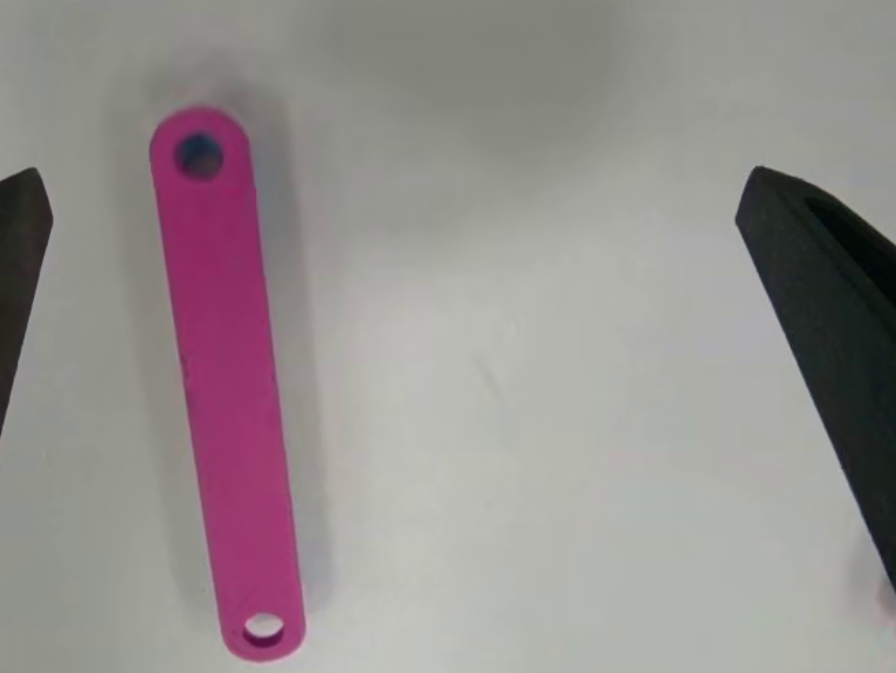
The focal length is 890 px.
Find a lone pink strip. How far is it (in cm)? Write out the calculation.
Pixel: (226, 381)
Edges: (186, 389), (277, 378)
Size in pixels = sqrt((277 - 186)^2 + (389 - 378)^2) = 92 px
True size: about 2.0 cm
Distance = focal length * true size / size in pixels = 890 * 2.0 / 92 = 19.3 cm
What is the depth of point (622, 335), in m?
0.201
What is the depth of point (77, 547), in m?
0.209
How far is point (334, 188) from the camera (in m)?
0.188
